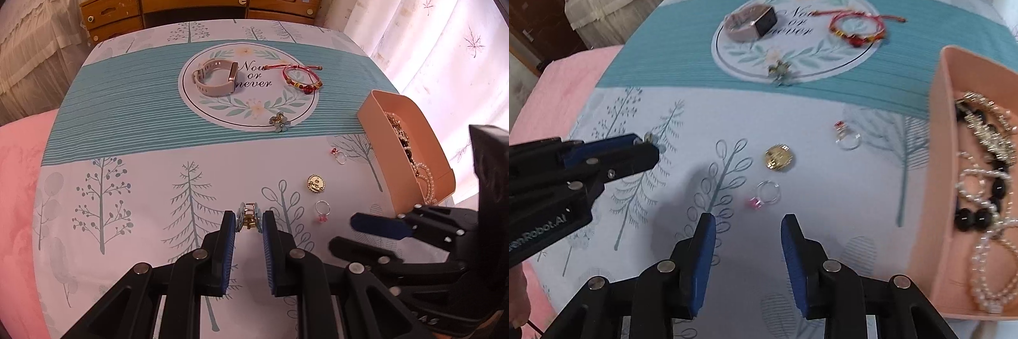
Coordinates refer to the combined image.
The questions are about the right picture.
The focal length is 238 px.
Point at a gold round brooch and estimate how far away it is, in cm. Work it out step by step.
Position in the image: (779, 157)
Edge pixels: (765, 163), (791, 152)
Span in pixels = √((791 - 765)² + (163 - 152)²) = 28 px
Actual span ≈ 2.1 cm
Distance = focal length × actual span / span in pixels = 238 × 2.1 / 28 = 17.9 cm
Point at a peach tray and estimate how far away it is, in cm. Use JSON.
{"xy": [938, 176], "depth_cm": 10.7}
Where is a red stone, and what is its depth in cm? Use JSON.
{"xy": [839, 126], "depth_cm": 16.5}
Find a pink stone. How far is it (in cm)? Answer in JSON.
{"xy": [765, 194], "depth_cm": 16.7}
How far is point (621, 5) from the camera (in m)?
1.095
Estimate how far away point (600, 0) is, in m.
1.090
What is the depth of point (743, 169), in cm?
18.1
